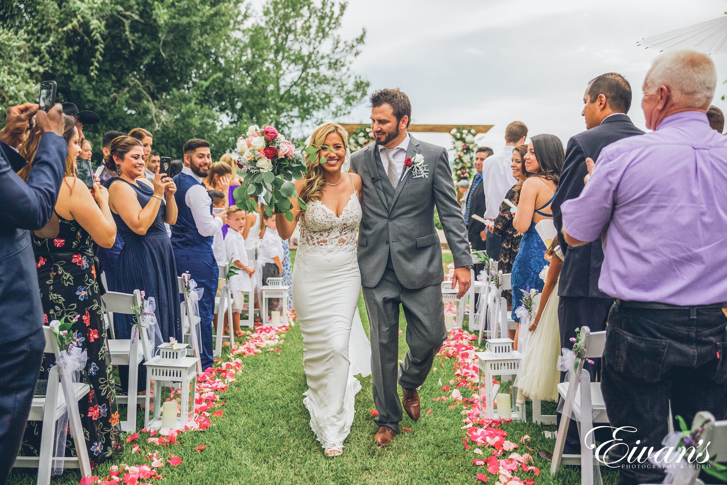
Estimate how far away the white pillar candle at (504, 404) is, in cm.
413.7
